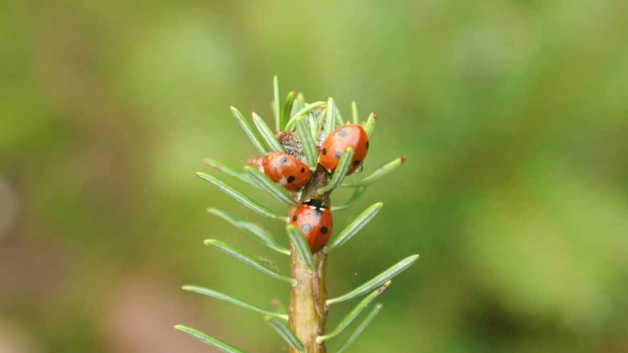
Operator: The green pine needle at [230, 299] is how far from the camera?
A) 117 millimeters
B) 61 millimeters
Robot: A
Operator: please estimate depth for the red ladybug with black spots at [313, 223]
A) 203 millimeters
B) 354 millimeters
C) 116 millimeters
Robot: C
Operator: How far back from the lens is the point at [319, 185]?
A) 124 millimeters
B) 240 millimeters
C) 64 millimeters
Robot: A
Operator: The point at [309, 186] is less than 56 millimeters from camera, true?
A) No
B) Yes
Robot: A
